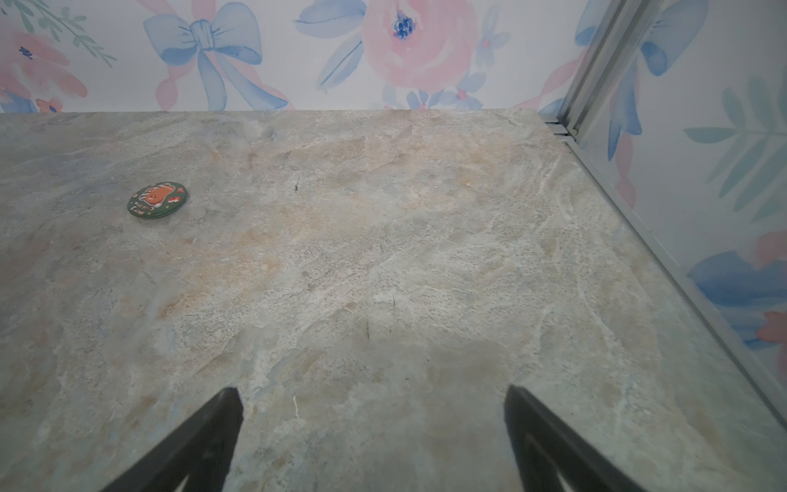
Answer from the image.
1. Is the round badge within a radius of 100 mm around the gripper fingertips? (Y/N)
N
